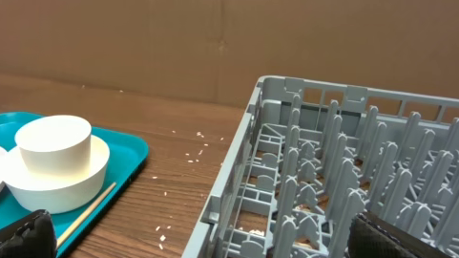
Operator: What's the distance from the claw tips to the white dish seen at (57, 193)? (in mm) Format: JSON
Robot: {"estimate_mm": 272}
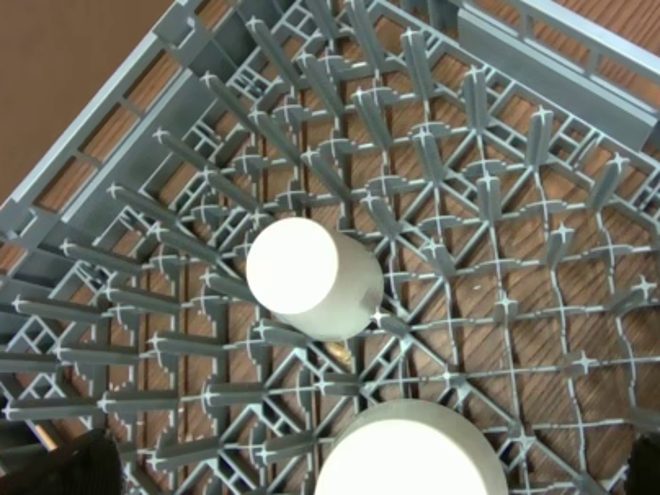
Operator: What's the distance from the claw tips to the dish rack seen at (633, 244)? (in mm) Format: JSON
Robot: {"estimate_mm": 334}
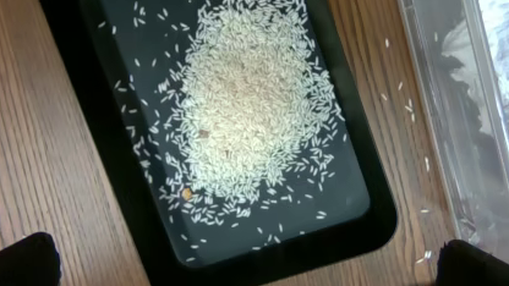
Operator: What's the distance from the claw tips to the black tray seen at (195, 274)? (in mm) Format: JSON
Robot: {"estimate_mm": 254}
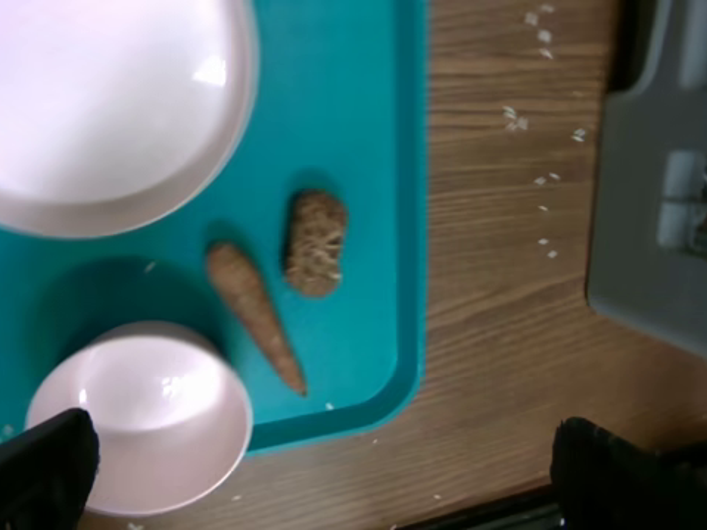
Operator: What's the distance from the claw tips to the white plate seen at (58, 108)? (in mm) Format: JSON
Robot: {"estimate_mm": 239}
